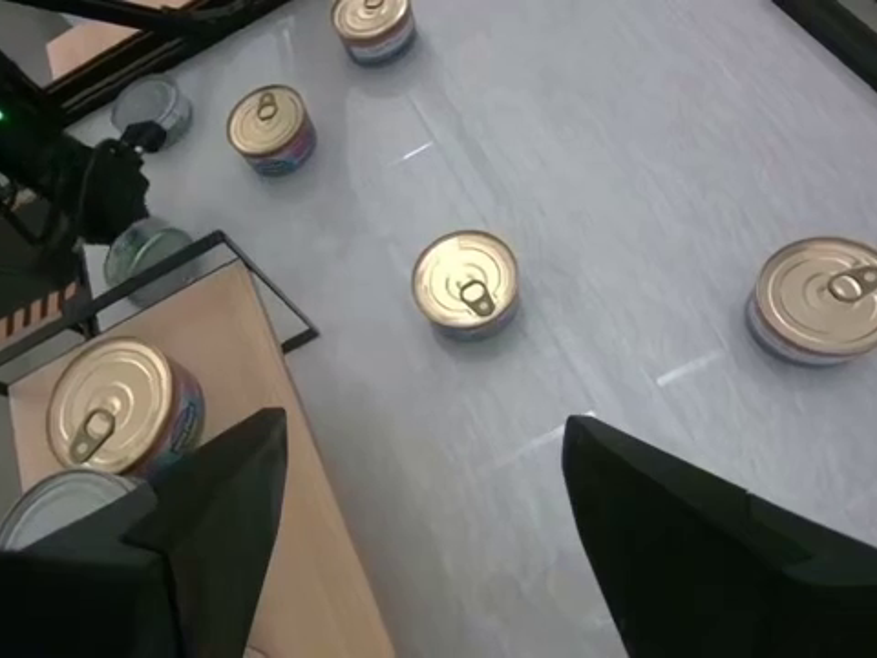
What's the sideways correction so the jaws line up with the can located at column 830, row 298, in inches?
right by 11.6 inches
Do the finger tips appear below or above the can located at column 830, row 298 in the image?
below
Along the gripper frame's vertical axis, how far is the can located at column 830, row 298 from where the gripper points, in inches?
down by 2.4 inches
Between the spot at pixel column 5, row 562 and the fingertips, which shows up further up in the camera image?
the fingertips
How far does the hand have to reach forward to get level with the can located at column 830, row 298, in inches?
about 11.1 inches
